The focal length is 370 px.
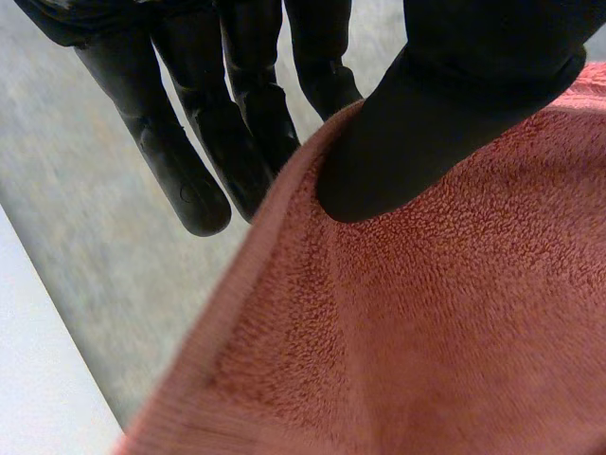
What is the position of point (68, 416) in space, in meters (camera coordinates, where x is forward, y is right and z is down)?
(0.594, -0.379, 0.300)

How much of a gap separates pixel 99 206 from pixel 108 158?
0.093m

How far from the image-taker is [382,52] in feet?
2.580

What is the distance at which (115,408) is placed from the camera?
0.713m

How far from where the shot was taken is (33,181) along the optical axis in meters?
0.695

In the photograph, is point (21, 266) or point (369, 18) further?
point (369, 18)

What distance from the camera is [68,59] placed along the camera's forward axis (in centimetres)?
70.3

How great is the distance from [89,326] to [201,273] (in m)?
0.233

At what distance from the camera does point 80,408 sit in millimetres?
631

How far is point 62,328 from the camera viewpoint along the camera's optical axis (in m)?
0.691

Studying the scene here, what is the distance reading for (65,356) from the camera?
0.661 m

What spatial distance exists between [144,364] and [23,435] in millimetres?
230

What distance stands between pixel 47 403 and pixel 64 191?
37.2 cm

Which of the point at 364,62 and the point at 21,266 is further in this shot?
the point at 364,62

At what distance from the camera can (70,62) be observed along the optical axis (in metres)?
0.701

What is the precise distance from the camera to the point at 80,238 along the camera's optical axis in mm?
707

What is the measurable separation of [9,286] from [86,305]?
0.128 metres

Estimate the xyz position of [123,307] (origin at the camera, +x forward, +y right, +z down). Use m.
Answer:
(0.717, -0.349, 0.149)

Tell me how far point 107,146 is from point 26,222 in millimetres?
205

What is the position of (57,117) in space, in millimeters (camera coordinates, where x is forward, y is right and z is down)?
(700, -469, -216)
